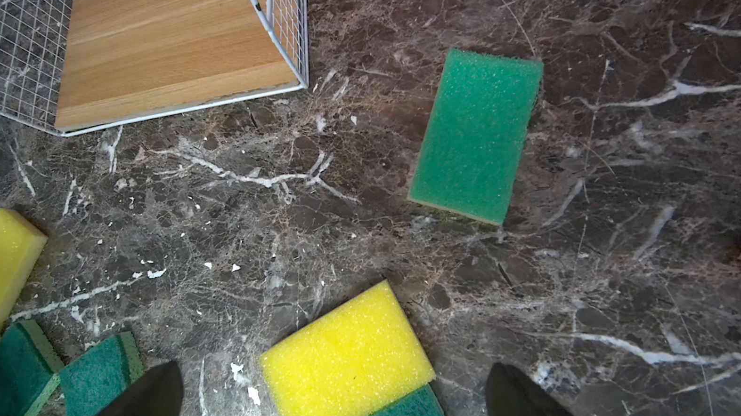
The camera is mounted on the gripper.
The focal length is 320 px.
Cropping steadily from the right border, which object starts losing pixels first: the yellow sponge near 345,362 or the paler green sponge near 477,135? the paler green sponge
If the yellow sponge near 345,362 and the paler green sponge near 477,135 swapped places, on which side of the paler green sponge near 477,135 would the yellow sponge near 345,362 then be in the image, left or right? right
